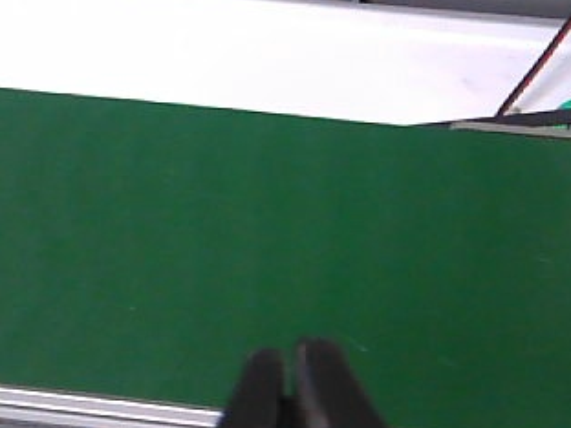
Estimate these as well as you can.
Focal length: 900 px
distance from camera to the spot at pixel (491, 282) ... 34.6 centimetres
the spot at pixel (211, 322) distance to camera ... 33.1 centimetres
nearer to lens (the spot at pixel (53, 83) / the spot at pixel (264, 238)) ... the spot at pixel (264, 238)
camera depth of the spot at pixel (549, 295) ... 34.2 centimetres
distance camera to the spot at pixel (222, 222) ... 36.2 centimetres
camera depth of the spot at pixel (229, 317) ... 33.3 centimetres
